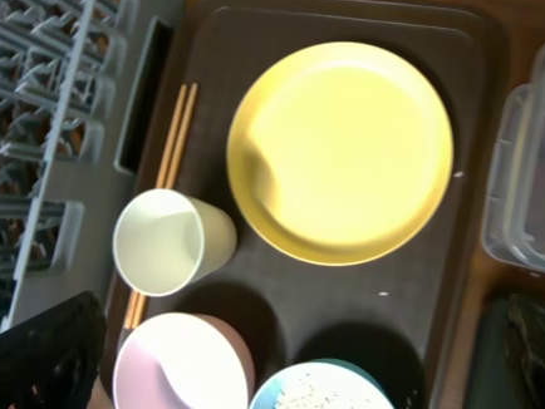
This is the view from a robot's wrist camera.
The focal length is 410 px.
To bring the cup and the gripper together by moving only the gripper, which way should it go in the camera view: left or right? left
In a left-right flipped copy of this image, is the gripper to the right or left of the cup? left
